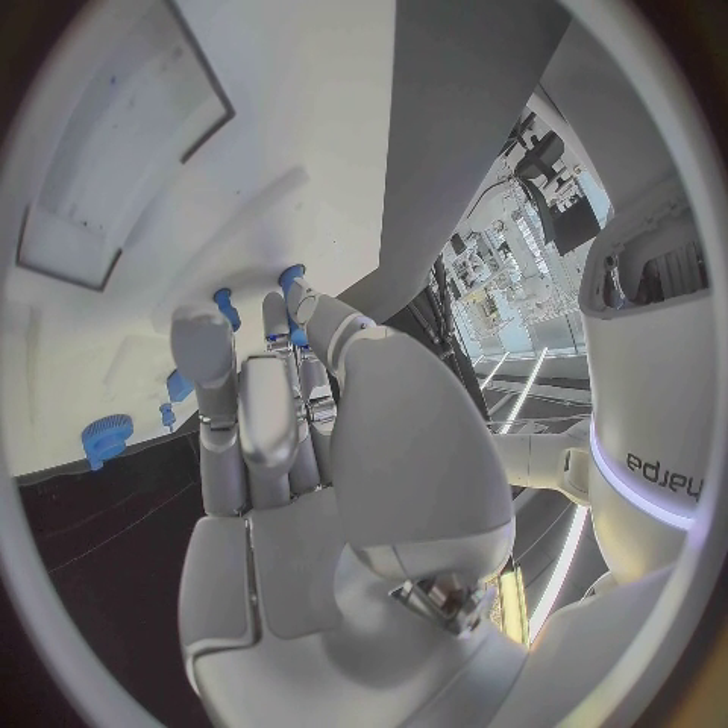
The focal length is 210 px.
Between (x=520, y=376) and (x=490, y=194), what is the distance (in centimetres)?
305.8

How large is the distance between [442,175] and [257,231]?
15.1cm

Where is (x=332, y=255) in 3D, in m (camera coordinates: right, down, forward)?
(-0.019, -0.071, 0.158)

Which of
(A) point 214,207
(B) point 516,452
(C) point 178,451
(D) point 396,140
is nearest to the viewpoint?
(A) point 214,207

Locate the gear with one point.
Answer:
(103, 443)

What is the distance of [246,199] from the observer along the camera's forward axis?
71mm

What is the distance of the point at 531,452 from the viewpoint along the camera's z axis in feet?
0.98

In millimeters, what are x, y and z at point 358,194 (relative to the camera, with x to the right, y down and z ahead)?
(1, -87, 114)

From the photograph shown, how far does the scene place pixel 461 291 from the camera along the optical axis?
9.719ft

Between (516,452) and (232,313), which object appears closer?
(232,313)

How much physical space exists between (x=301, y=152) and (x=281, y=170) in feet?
0.04

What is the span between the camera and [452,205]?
0.20 metres

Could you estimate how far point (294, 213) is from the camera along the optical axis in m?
0.10

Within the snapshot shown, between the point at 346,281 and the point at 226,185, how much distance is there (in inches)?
6.47

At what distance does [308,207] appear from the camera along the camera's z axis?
0.326 feet

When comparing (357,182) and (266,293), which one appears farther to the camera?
(266,293)

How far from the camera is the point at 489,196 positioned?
5.275 feet

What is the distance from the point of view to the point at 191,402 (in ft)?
0.70
